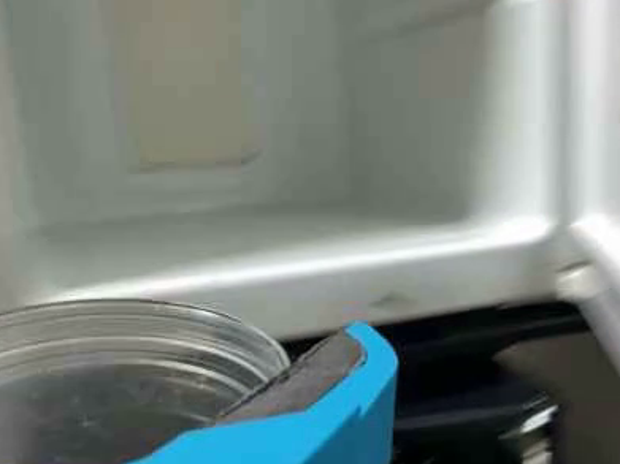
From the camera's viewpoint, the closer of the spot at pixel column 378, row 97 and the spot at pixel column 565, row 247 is the spot at pixel column 565, row 247.
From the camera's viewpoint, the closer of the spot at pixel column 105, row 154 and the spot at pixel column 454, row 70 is the spot at pixel column 454, row 70.
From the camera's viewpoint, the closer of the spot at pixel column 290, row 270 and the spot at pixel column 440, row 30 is the spot at pixel column 290, row 270.
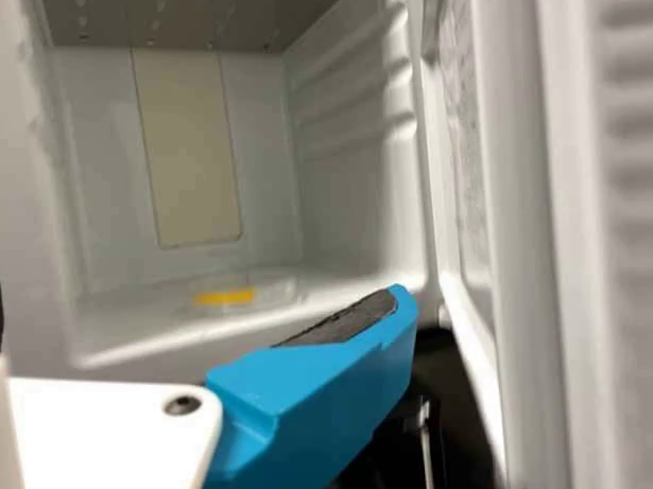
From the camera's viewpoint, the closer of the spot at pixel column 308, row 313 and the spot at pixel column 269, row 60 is the spot at pixel column 308, row 313.
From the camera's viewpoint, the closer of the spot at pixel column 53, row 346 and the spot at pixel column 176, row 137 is the spot at pixel column 53, row 346.
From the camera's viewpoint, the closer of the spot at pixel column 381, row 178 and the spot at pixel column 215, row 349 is the spot at pixel column 215, row 349.
